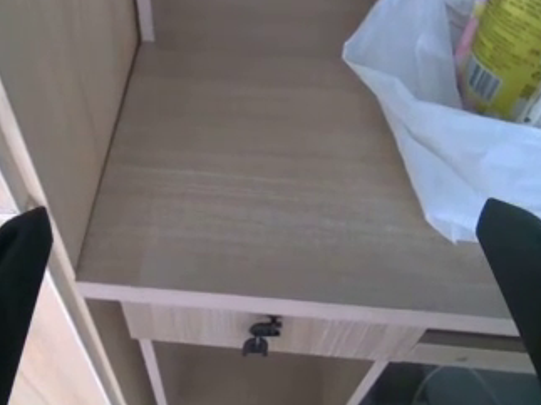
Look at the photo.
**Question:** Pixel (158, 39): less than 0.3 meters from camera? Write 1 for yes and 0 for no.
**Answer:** 0

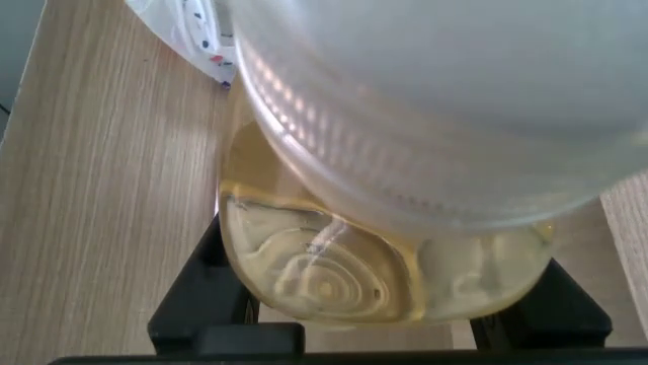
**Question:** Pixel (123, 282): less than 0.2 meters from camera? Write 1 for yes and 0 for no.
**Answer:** 0

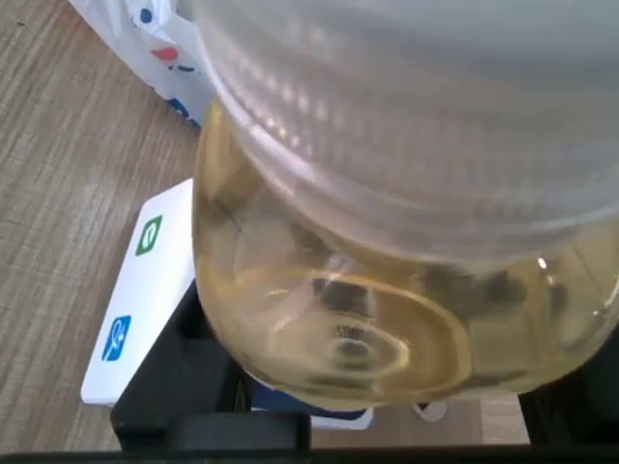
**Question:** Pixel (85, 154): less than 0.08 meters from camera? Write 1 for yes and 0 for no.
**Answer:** 0

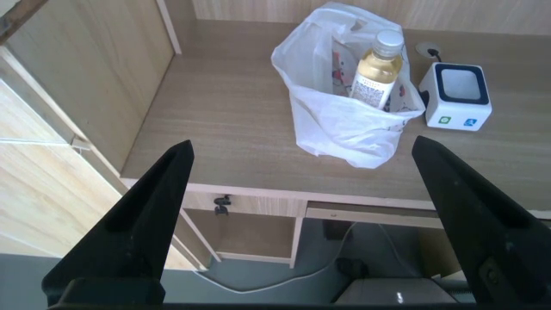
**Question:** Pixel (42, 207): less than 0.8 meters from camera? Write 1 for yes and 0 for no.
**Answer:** 1

